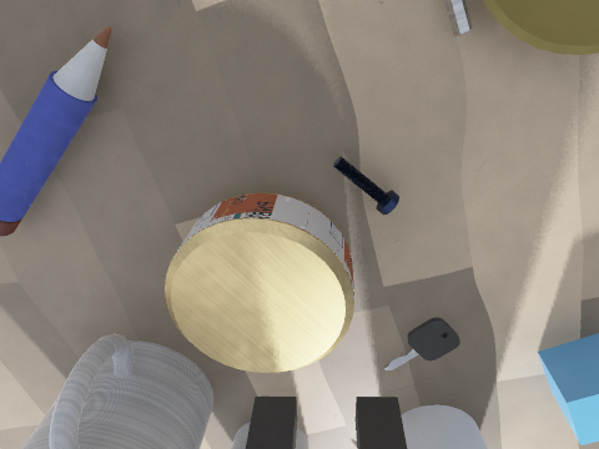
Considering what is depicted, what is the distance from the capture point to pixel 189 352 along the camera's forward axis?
9.99 inches

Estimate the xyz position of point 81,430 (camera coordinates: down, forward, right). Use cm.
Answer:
(9.4, 20.1, -9.8)

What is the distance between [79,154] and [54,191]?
0.025 meters

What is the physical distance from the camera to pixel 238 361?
20.6 centimetres

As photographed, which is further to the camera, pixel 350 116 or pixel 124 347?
pixel 124 347

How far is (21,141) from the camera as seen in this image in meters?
0.183

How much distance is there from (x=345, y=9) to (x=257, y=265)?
107 mm

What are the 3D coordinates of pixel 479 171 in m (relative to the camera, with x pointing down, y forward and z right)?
(-0.024, 0.190, 0.082)

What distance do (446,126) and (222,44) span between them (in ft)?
0.324

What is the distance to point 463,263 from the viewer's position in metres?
0.212

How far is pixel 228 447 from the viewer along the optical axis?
0.953 ft

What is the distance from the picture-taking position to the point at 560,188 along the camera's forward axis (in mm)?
190

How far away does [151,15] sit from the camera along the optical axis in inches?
6.79

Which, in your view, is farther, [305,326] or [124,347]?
[124,347]

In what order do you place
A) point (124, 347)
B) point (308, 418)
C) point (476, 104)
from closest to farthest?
point (476, 104) → point (124, 347) → point (308, 418)

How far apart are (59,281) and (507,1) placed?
9.66 inches

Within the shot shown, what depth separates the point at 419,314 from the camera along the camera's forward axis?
229 mm
